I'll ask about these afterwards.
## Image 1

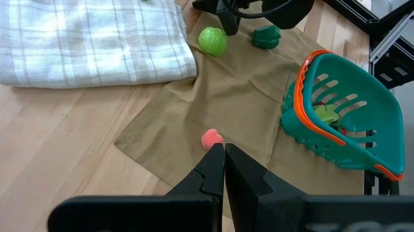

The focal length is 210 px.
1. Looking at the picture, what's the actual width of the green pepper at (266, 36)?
0.056 m
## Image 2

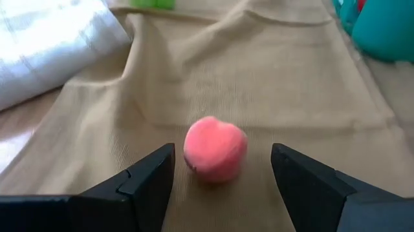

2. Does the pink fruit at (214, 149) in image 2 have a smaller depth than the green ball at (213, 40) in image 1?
yes
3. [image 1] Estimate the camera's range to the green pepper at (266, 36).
0.415 m
